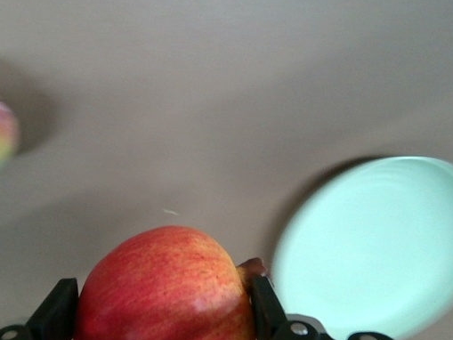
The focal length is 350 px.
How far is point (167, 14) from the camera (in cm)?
26.7
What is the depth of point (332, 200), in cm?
33.4
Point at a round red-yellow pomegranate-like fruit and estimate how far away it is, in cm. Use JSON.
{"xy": [165, 303], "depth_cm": 12.5}
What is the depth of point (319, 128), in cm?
31.6
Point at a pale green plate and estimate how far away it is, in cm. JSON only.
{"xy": [376, 246], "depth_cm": 36.1}
